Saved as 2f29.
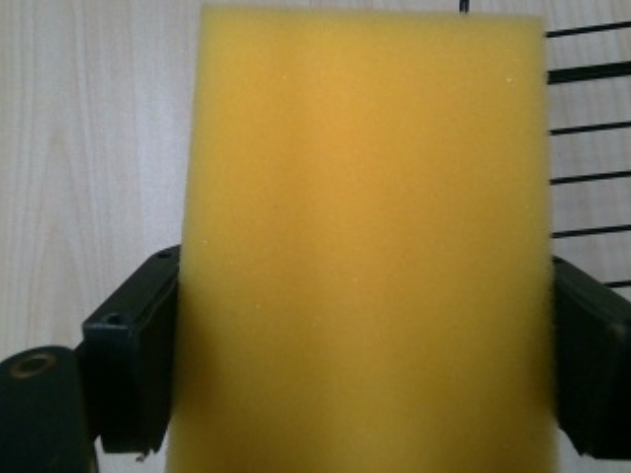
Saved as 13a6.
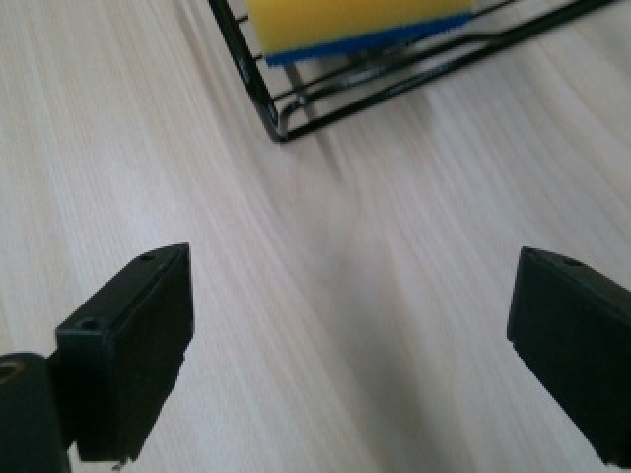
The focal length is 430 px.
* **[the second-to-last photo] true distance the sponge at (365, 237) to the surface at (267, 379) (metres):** 0.029
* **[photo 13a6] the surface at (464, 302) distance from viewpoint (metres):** 0.156
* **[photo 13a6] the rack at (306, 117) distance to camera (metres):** 0.179
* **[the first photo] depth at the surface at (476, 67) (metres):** 0.074
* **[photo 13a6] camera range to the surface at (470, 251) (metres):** 0.160
